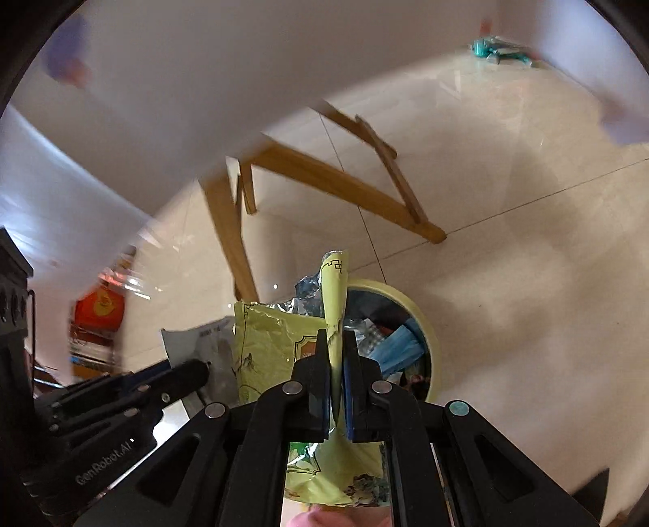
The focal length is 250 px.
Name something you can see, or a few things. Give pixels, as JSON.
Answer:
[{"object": "red box", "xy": [99, 309]}]

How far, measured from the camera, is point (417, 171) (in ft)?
2.070

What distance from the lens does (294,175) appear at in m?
0.286

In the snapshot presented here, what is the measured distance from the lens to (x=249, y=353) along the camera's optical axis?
13.4cm

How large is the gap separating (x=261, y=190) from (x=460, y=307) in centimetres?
75.4

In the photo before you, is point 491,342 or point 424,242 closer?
point 491,342

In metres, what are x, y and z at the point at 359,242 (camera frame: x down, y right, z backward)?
(-0.091, 0.062, -0.619)

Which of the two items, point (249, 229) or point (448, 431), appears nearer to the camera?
point (448, 431)

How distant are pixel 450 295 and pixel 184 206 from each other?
1234mm

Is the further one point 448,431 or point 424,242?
point 424,242

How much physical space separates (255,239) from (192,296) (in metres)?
0.320

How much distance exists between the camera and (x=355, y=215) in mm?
654

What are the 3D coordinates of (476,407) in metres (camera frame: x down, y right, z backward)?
(0.263, 0.288, -0.397)

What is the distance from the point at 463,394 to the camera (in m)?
0.417

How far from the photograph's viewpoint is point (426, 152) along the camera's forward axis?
2.116 feet

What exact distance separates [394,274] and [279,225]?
389 mm

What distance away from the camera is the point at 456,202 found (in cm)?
55.8

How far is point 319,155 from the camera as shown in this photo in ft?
2.611
